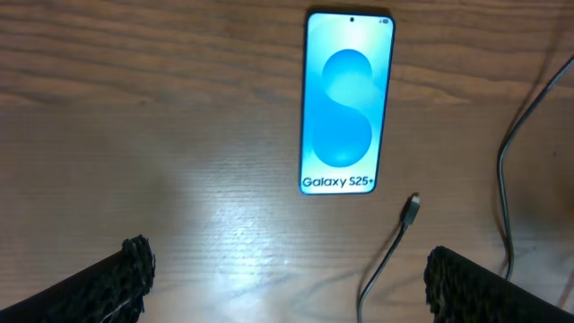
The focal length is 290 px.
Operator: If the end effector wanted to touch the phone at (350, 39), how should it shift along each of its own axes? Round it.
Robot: Right 5 centimetres, then up 6 centimetres, then forward 19 centimetres.
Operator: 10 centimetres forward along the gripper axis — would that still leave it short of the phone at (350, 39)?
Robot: Yep.
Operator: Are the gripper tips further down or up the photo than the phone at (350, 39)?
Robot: Down.
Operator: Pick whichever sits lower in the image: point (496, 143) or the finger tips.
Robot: The finger tips.
